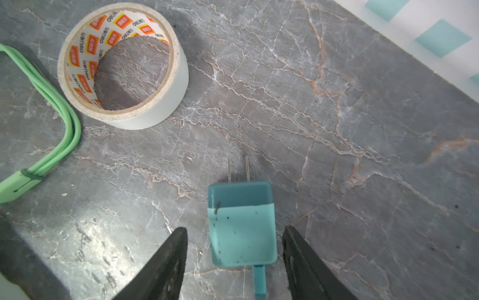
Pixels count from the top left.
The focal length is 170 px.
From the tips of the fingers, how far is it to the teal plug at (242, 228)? 0.4 inches
